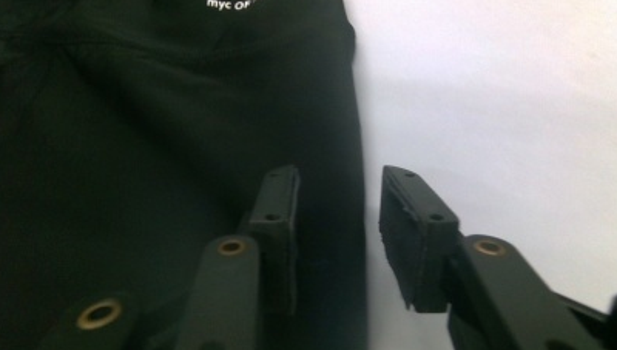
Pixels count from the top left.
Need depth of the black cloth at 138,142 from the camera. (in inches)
5.8 inches
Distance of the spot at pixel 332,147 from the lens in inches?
5.1 inches
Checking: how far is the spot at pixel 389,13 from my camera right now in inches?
7.1 inches
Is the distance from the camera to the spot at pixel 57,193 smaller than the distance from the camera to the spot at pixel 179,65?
yes
